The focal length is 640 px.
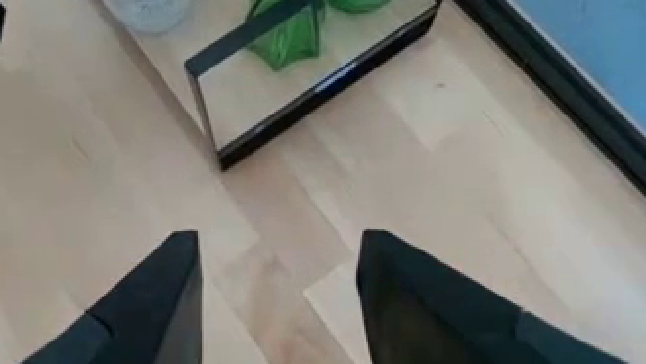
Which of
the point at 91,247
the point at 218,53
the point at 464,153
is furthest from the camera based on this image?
the point at 464,153

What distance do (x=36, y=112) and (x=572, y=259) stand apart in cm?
41.8

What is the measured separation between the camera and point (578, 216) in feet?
1.610

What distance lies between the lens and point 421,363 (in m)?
0.084

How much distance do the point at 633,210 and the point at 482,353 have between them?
1.541 ft

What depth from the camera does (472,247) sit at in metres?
0.479

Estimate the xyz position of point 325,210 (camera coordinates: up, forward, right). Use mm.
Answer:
(-21, 480, 0)

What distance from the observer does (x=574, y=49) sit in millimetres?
1454

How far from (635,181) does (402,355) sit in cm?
45.8

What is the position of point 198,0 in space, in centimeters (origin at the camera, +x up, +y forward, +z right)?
(13.8, 47.0, -9.5)

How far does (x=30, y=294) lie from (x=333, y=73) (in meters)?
0.277

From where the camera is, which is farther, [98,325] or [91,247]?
[91,247]

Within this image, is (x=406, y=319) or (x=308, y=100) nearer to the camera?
(x=406, y=319)

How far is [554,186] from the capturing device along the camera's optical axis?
496 mm

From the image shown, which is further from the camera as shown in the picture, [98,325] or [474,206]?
[474,206]

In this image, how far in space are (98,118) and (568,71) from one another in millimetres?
362

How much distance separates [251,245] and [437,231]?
135mm

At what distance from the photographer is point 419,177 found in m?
0.492

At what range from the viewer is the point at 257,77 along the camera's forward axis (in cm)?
45.6

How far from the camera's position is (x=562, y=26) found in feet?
4.825

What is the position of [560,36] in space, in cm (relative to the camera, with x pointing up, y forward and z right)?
(31.7, 146.4, 50.3)

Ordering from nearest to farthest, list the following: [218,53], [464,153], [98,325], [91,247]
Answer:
[98,325]
[218,53]
[91,247]
[464,153]

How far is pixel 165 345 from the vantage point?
70mm
